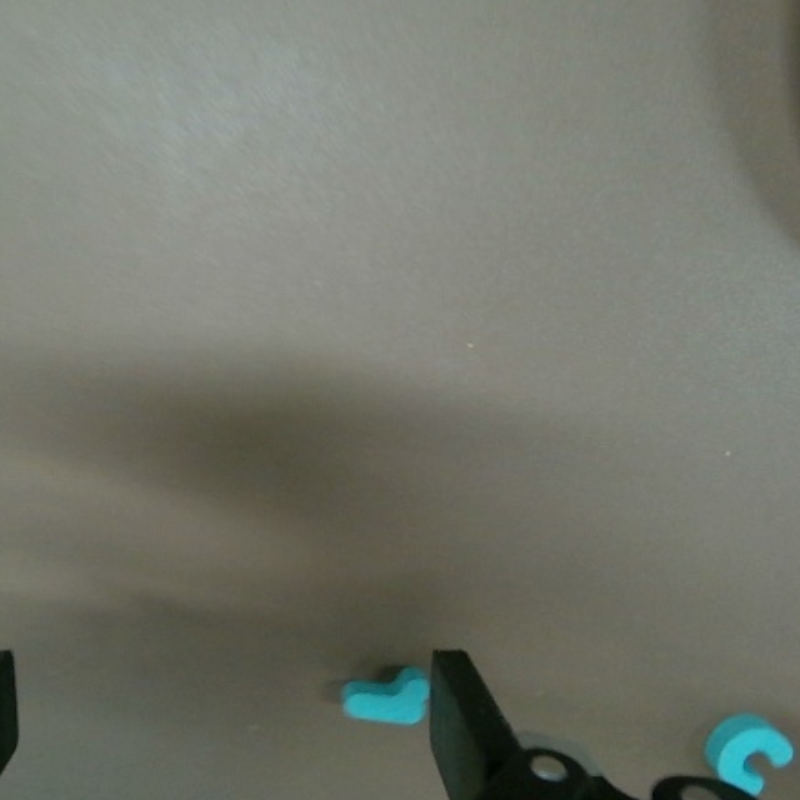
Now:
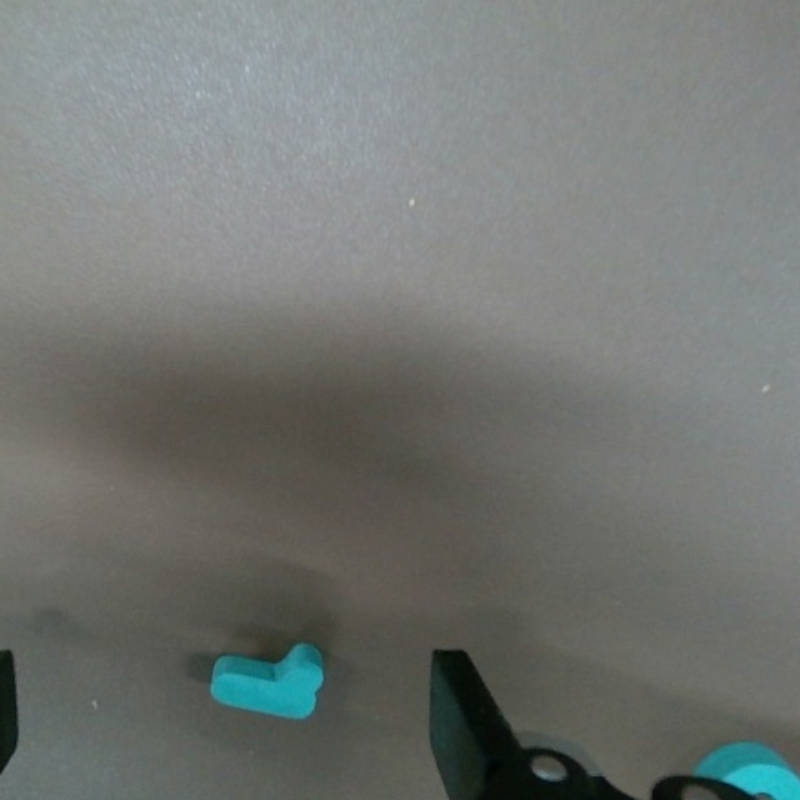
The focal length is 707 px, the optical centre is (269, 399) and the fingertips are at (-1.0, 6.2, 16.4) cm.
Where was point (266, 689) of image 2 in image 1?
[385, 702]
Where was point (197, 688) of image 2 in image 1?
[330, 707]
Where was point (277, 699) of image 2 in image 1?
[393, 710]
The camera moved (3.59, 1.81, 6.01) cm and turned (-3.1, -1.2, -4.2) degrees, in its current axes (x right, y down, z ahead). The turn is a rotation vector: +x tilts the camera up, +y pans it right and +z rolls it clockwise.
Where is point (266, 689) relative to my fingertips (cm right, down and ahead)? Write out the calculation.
In image 1: (385, 702)
Lens distortion: small
Without the rotation = (385, 702) rotated by (3.1, 1.2, 4.2) degrees = (377, 667)
Parallax in x = 377 - 266 = 111 px
Pixels from centre = 377 - 269 = 108 px
Depth = (focal length · move right - pixels from centre · move ahead) / parallax = (707 · 3.59 - 108 · 6.01) / 111 = (2538.13 - 649.08) / 111 = 1889.05 / 111 = 17.0 cm
Right of the camera = (x - centre x) · depth / focal length = (266 - 269) · 17.0 / 707 = -0.1 cm
Down from the camera = (y - centre y) · depth / focal length = (689 - 399) · 17.0 / 707 = 7.0 cm
From the fingertips = (right, down, depth) - fingertips = (-0.1, 7.0, 17.0) - (-1.0, 6.2, 16.4) = (0.9, 0.8, 0.6) cm
Is that point where the fingertips would close? maybe
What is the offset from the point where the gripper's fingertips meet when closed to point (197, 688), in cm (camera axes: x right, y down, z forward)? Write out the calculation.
In image 1: (330, 707)
Lens distortion: small
Without the rotation = (330, 707) rotated by (3.1, 1.2, 4.2) degrees = (323, 667)
Parallax in x = 323 - 197 = 126 px
Pixels from centre = 323 - 269 = 54 px
Depth = (focal length · move right - pixels from centre · move ahead) / parallax = (707 · 3.59 - 54 · 6.01) / 126 = (2538.13 - 324.54) / 126 = 2213.59 / 126 = 17.6 cm
Right of the camera = (x - centre x) · depth / focal length = (197 - 269) · 17.6 / 707 = -1.8 cm
Down from the camera = (y - centre y) · depth / focal length = (688 - 399) · 17.6 / 707 = 7.2 cm
From the fingertips = (right, down, depth) - fingertips = (-1.8, 7.2, 17.6) - (-1.0, 6.2, 16.4) = (-0.8, 1.0, 1.2) cm
Is that point where the fingertips would close? maybe
